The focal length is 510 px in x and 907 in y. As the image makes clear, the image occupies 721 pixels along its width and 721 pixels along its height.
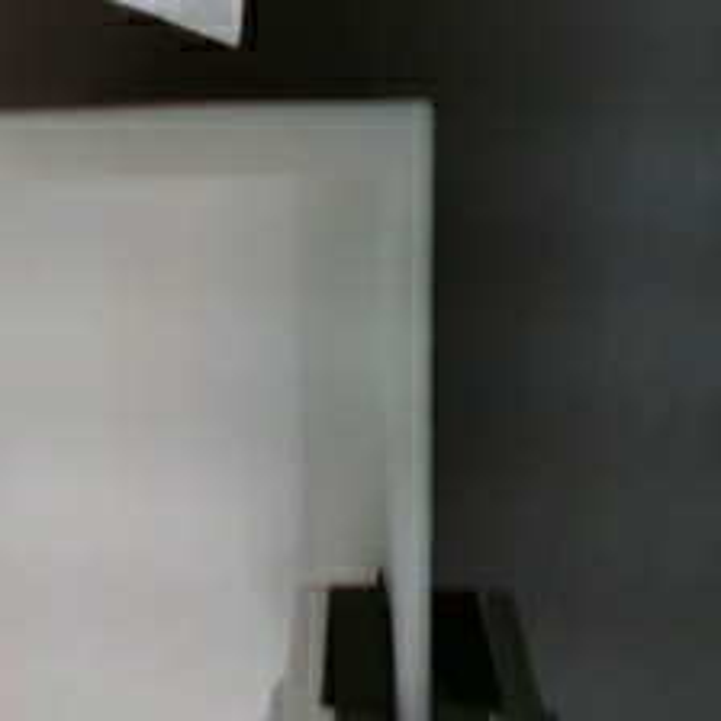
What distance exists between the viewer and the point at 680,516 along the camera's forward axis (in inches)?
7.61

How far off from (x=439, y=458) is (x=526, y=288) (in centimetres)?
4.7

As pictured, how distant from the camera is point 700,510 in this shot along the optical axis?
193 mm

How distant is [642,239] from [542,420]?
50 mm

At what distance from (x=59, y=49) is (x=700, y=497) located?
248 mm

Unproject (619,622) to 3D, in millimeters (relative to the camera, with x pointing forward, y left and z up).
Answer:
(198, -99, -59)

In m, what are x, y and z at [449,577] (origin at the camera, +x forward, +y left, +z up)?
(0.195, -0.032, -0.048)

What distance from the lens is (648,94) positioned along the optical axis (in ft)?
0.58

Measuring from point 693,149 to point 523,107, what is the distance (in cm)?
6.0

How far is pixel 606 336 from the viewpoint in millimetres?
185

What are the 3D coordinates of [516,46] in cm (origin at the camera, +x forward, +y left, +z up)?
(17.4, -5.1, 5.9)

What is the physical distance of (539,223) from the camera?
7.11 inches

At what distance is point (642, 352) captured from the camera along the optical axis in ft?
0.61

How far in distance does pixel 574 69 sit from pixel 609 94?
0.044ft

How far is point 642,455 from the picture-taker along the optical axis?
0.19 m

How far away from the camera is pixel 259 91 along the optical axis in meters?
0.17

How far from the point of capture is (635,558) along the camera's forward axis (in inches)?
7.69
